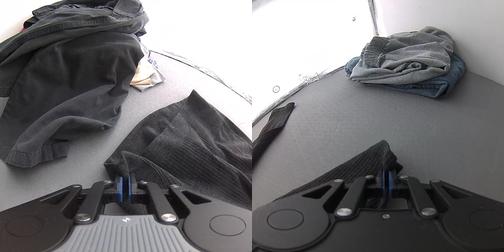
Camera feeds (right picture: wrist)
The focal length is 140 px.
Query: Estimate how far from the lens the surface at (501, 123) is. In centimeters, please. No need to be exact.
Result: It's 21 centimeters away.
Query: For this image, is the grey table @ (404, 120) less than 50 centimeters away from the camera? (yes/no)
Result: Yes
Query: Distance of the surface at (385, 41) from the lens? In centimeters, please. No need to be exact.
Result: Around 35 centimeters.
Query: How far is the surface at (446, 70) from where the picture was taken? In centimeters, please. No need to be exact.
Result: I'd estimate 25 centimeters.
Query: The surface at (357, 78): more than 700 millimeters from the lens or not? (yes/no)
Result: No
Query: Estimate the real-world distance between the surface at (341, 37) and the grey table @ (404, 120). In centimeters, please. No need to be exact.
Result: It comes to 47 centimeters.
